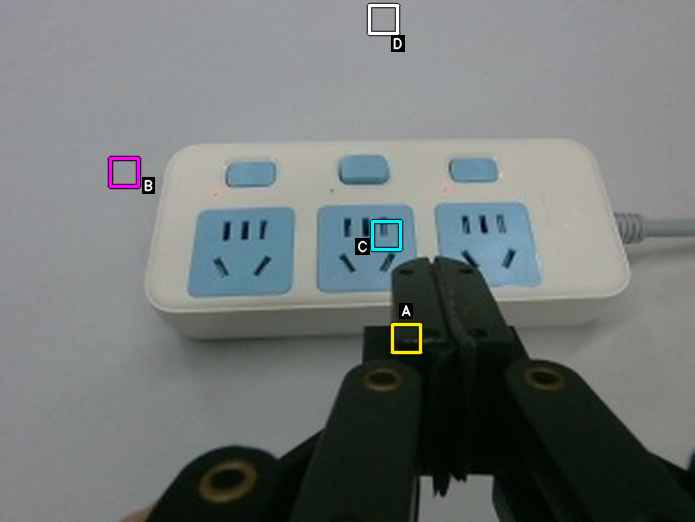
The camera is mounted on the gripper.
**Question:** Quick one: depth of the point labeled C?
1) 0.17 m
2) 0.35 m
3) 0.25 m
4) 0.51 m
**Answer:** 1

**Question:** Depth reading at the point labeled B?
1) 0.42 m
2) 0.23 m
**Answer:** 2

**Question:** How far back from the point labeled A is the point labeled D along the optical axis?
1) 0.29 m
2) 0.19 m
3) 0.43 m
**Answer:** 2

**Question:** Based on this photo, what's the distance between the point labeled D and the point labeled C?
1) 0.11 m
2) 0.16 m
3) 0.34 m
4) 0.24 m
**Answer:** 2

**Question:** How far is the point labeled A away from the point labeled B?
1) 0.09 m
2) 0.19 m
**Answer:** 2

